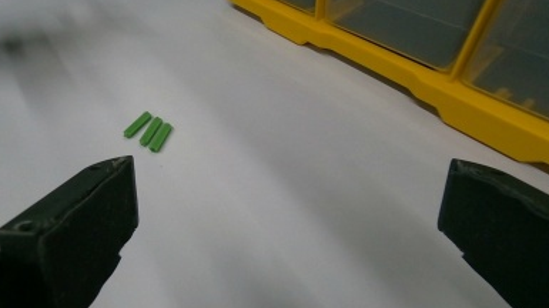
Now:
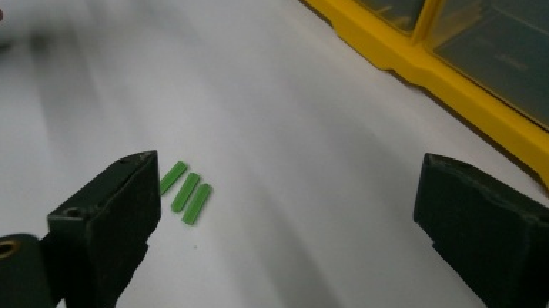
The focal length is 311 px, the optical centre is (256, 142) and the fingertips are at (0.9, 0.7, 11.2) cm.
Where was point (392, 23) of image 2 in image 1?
[303, 9]
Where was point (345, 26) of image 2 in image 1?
[271, 18]
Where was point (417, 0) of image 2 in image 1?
out of view
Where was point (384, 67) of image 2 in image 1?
[301, 42]
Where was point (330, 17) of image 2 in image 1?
[260, 15]
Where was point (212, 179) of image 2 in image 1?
[173, 121]
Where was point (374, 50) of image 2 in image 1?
[293, 30]
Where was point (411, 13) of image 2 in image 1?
out of view
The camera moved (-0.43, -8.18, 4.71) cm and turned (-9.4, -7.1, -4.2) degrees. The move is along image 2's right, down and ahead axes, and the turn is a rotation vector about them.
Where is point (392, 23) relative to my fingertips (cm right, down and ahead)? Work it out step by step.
In image 1: (303, 9)
Lens distortion: small
Without the rotation = (303, 9) rotated by (9.4, 7.1, 4.2) degrees = (363, -56)
Parallax in y = -56 − 23 = -79 px
Pixels from centre = -56 − 142 = -198 px
Depth = (focal length × move down − pixels from centre × move ahead) ÷ parallax = (311 × (-8.18) − (-198) × 4.71) ÷ (-79) = (-2543.98 − (-932.58)) ÷ (-79) = -1611.4 ÷ (-79) = 20.4 cm
Right of the camera = (x − centre x) × depth ÷ focal length = (392 − 256) × 20.4 ÷ 311 = 8.9 cm
Down from the camera = (y − centre y) × depth ÷ focal length = (23 − 142) × 20.4 ÷ 311 = -7.8 cm
Offset = (right, down, depth) − fingertips = (8.9, -7.8, 20.4) − (0.9, 0.7, 11.2) = (8.0, -8.5, 9.2) cm
Would closing now pinch that exact spot? no
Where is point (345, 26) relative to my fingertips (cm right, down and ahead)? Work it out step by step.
In image 1: (271, 18)
Lens distortion: small
Without the rotation = (271, 18) rotated by (9.4, 7.1, 4.2) degrees = (325, -45)
Parallax in y = -45 − 26 = -71 px
Pixels from centre = -45 − 142 = -187 px
Depth = (focal length × move down − pixels from centre × move ahead) ÷ parallax = (311 × (-8.18) − (-187) × 4.71) ÷ (-71) = (-2543.98 − (-880.77)) ÷ (-71) = -1663.21 ÷ (-71) = 23.4 cm
Right of the camera = (x − centre x) × depth ÷ focal length = (345 − 256) × 23.4 ÷ 311 = 6.7 cm
Down from the camera = (y − centre y) × depth ÷ focal length = (26 − 142) × 23.4 ÷ 311 = -8.7 cm
Offset = (right, down, depth) − fingertips = (6.7, -8.7, 23.4) − (0.9, 0.7, 11.2) = (5.8, -9.4, 12.2) cm
Would closing now pinch that exact spot? no
